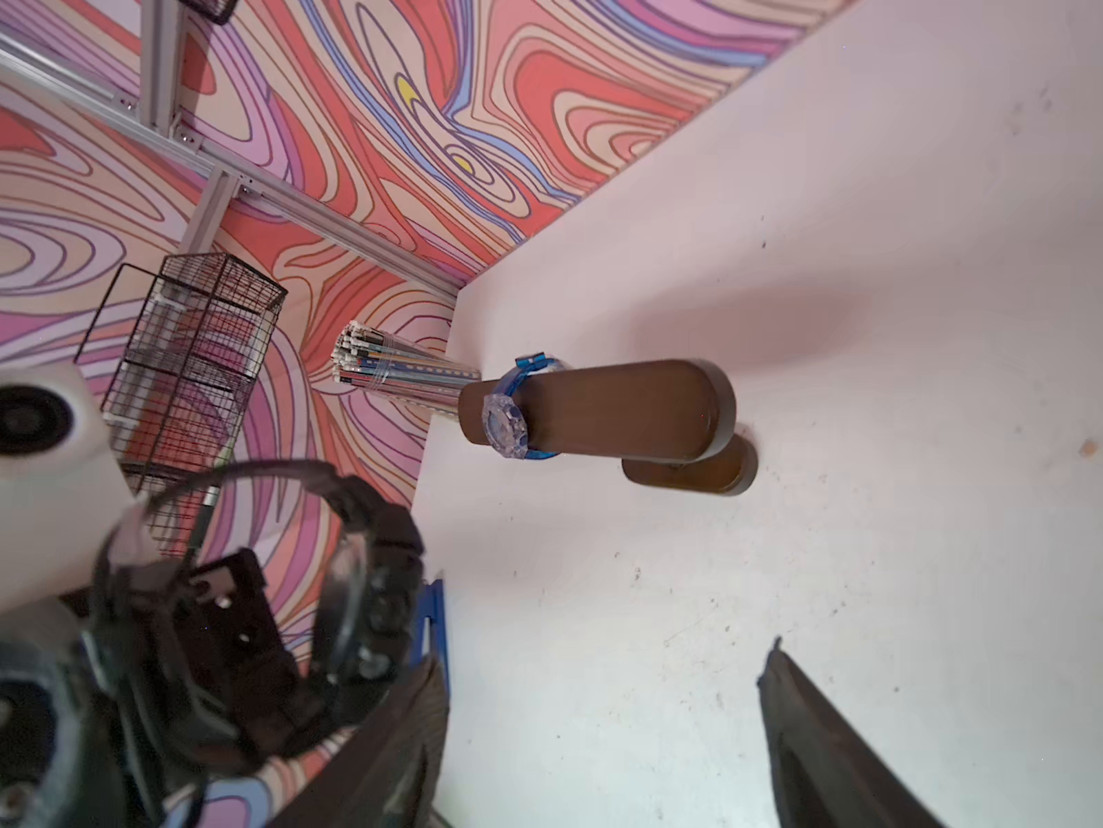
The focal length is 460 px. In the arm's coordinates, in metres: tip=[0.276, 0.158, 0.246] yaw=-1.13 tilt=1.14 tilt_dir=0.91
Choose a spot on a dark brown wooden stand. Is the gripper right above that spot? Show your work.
Dark brown wooden stand: pixel (613, 408)
Where the gripper would land: (919, 678)
Offset right in the picture ~ -0.075 m
Offset up in the picture ~ 0.117 m
Picture right, in the arm's axes = (cos(yaw), sin(yaw)) = (cos(-1.13), sin(-1.13)) = (0.427, -0.904)
Picture up, in the arm's axes = (-sin(yaw), cos(yaw)) = (0.904, 0.427)
Move = offset right * picture right + offset up * picture up = -0.075 * (0.427, -0.904) + 0.117 * (0.904, 0.427) = (0.074, 0.118) m
Target = tip + move = (0.276, 0.158) + (0.074, 0.118) = (0.350, 0.276) m
Length of the move = sqrt(0.074**2 + 0.118**2) = 0.139 m
Lined up (within 0.02 m)? 0.139 >= 0.02, so no
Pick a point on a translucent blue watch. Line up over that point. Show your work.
Translucent blue watch: pixel (503, 422)
Where the gripper would land: (919, 678)
Offset right in the picture ~ -0.160 m
Offset up in the picture ~ 0.134 m
Picture right, in the arm's axes = (cos(yaw), sin(yaw)) = (cos(-1.13), sin(-1.13)) = (0.427, -0.904)
Picture up, in the arm's axes = (-sin(yaw), cos(yaw)) = (0.904, 0.427)
Move = offset right * picture right + offset up * picture up = -0.160 * (0.427, -0.904) + 0.134 * (0.904, 0.427) = (0.053, 0.202) m
Target = tip + move = (0.276, 0.158) + (0.053, 0.202) = (0.329, 0.360) m
Length of the move = sqrt(0.053**2 + 0.202**2) = 0.209 m
Lined up before moving (within 0.02 m)? 0.209 >= 0.02, so no
